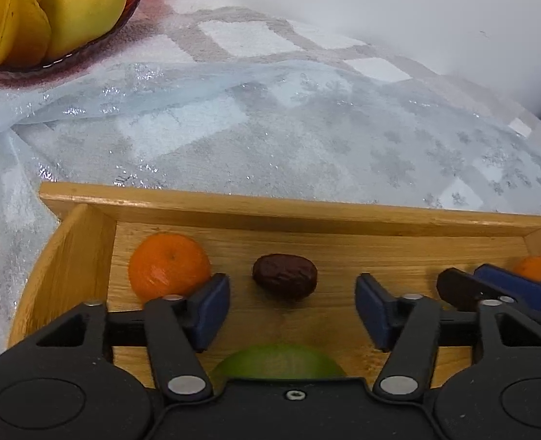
* **the mango located at (x=84, y=4) camera depth (inches):** 8.7
* **less depth (the tangerine located at (x=169, y=264) vs the green fruit located at (x=278, y=364)):** green fruit
* **the sheer cloth located at (x=297, y=130) observed depth (inches):** 10.7
* **point (x=210, y=156) range from camera (inches):** 9.3
* **point-to-point distance the sheer cloth located at (x=297, y=130)–the dark date located at (x=285, y=276) (inches):** 5.5
* **range to the dark date located at (x=285, y=276) (inches):** 6.8
* **the wooden tray located at (x=297, y=210) depth from viewpoint (inches):** 7.7
* **point (x=214, y=252) depth (from camera) (inches):** 7.4
